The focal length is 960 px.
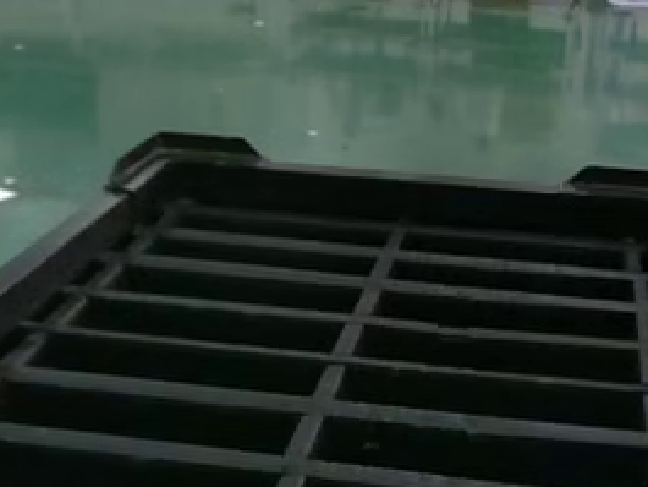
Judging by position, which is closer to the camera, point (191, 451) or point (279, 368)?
point (191, 451)

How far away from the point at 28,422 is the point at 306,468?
132mm

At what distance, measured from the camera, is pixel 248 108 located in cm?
380.8

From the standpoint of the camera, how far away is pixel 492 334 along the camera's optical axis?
1.513ft

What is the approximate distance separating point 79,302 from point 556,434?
0.246 m

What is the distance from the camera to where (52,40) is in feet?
15.609

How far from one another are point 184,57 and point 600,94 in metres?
1.924

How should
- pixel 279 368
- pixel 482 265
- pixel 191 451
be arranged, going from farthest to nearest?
pixel 482 265 → pixel 279 368 → pixel 191 451

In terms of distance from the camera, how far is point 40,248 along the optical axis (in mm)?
502

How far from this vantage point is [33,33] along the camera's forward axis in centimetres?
491.0

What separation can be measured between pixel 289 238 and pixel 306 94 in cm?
348.6

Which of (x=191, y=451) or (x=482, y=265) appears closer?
(x=191, y=451)

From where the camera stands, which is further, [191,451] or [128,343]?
[128,343]

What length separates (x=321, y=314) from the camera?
0.480m

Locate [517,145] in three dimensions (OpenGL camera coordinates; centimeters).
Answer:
(70.9, 35.8, -347.7)

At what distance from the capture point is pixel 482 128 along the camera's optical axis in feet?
11.997

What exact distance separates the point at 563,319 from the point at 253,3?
5594mm

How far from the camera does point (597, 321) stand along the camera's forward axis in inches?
18.83

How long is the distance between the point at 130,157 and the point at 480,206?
21.3 cm

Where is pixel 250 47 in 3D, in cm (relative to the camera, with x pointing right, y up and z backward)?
(-36.0, 97.2, -480.2)

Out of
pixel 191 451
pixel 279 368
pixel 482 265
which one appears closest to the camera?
pixel 191 451

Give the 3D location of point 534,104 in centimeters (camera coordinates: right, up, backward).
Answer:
(89.6, 59.4, -401.2)

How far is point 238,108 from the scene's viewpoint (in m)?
3.806
